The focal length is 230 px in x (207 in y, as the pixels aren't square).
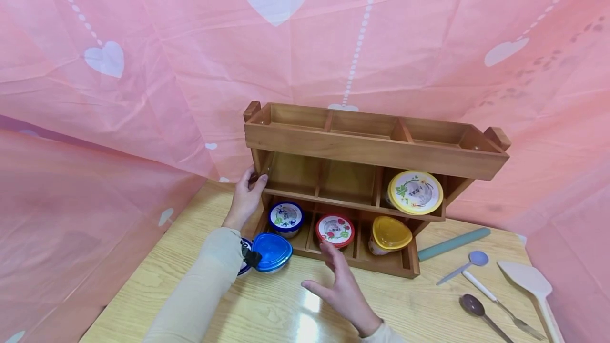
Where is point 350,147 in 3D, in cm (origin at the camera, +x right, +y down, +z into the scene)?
(8.4, -4.3, 36.0)

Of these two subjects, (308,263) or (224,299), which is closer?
(224,299)

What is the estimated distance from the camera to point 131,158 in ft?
1.485

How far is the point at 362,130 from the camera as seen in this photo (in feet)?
1.515

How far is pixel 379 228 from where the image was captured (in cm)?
55.6

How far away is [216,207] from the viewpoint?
723 mm

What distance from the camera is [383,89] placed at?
0.393 meters

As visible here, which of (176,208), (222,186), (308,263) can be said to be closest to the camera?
(308,263)

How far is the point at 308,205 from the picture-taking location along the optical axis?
662mm

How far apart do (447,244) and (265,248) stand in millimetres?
501

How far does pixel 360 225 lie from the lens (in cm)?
62.5

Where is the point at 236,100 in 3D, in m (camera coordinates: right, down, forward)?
(-0.127, -0.166, 0.473)

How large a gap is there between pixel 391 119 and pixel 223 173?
0.476 metres

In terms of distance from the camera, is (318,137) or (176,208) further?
(176,208)

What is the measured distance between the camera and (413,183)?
440 mm

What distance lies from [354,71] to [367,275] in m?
0.537

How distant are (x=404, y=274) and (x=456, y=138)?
37.6cm

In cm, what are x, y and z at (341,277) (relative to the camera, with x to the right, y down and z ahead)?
(7.9, 21.0, 40.3)

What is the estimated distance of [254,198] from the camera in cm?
48.1

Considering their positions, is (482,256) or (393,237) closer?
(393,237)

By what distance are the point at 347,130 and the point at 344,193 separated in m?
0.164

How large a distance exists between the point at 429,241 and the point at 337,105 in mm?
497

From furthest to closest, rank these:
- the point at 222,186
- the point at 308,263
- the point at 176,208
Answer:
the point at 222,186, the point at 176,208, the point at 308,263
